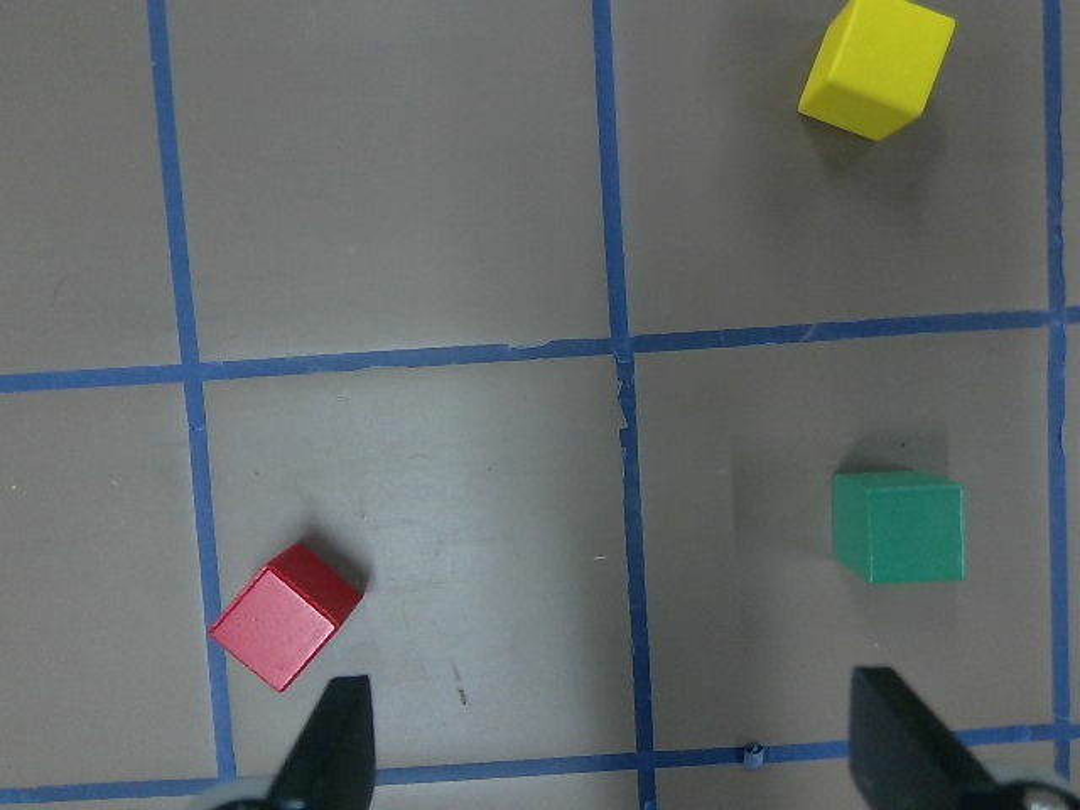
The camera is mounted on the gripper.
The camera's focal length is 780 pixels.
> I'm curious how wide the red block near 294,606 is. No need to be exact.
6 cm
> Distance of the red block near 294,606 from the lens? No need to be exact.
39 cm
